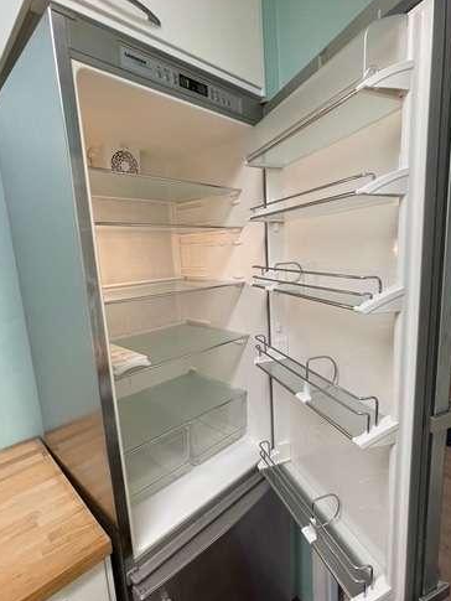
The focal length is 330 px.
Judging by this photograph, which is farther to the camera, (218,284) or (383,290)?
(218,284)

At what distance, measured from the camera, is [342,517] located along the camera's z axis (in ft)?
2.69

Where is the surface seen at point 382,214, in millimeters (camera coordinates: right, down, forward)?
(330, -178, 671)

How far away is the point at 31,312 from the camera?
107 cm

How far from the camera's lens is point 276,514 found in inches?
45.5

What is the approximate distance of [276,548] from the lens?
1.18m

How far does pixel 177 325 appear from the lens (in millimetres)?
1610

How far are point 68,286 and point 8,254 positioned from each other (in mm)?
512

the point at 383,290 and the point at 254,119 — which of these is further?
the point at 254,119

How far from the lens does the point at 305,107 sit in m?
0.83

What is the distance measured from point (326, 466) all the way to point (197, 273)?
930mm

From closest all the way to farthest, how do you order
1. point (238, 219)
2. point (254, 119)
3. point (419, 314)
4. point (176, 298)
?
point (419, 314) → point (254, 119) → point (238, 219) → point (176, 298)

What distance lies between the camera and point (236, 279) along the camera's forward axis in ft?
4.19

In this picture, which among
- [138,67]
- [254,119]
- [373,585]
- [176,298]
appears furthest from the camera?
[176,298]

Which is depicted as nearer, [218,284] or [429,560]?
[429,560]

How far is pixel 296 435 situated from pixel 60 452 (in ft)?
2.45

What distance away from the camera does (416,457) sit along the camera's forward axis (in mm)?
561

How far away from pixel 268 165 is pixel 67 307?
711mm

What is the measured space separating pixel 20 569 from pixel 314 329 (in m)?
0.85

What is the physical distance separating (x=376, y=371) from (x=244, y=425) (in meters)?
0.77

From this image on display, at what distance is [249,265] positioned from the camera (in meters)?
1.21

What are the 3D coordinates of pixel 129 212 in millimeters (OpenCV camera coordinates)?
(-387, -360, 1402)

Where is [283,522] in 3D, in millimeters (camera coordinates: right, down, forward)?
(219, 826, 1204)
